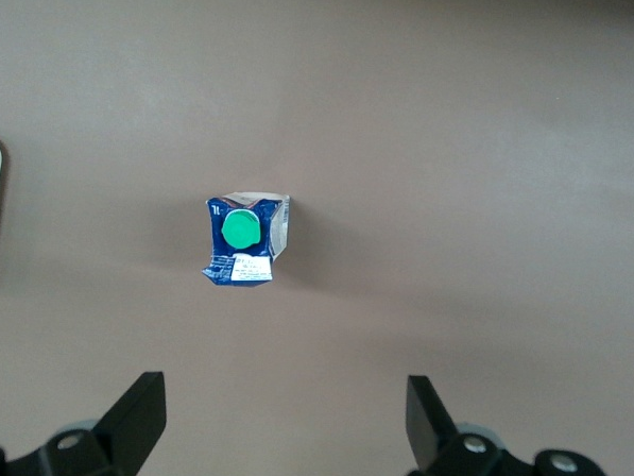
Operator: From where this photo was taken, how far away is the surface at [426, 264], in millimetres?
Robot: 559
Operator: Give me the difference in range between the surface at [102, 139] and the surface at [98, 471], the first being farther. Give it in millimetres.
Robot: 435
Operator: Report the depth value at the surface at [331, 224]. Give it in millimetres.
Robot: 549
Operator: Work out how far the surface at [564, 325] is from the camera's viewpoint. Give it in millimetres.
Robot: 574
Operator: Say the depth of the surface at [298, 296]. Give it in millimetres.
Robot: 563
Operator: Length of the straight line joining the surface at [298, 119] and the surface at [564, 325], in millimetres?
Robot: 465
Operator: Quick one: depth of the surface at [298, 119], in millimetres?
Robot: 530
